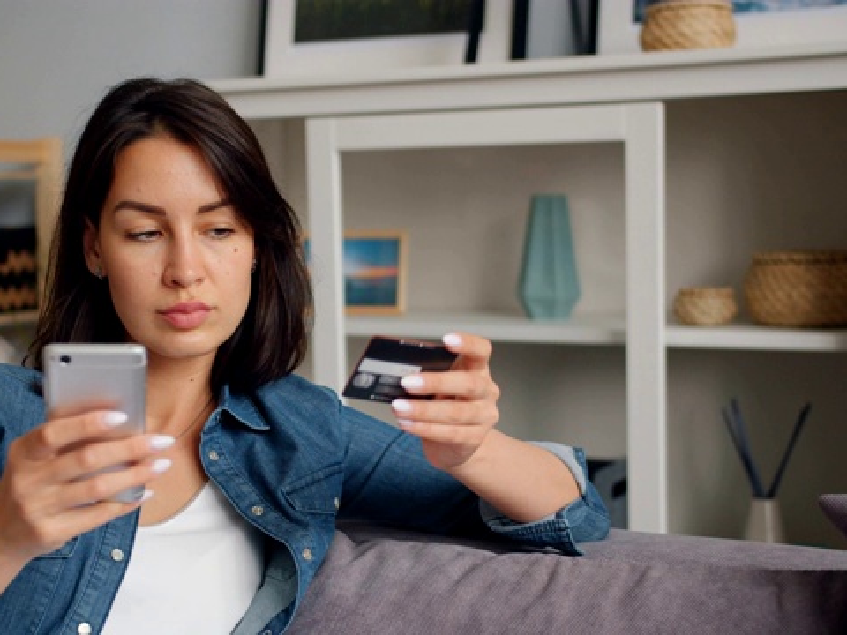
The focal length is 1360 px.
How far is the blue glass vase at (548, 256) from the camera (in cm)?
251.0
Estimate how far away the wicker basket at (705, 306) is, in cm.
230.9
